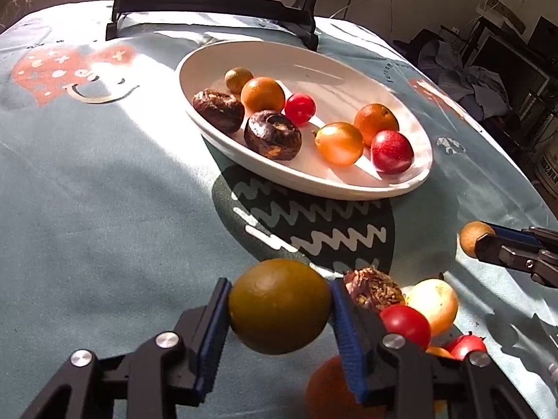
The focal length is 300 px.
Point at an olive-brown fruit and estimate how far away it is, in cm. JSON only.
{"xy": [280, 312], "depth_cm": 9.6}
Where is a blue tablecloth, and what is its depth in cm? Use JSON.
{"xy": [63, 216], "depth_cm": 14.7}
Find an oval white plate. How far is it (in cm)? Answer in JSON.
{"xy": [328, 188], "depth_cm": 18.2}
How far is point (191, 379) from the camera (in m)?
0.065
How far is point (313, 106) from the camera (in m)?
0.259
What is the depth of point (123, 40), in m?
0.309
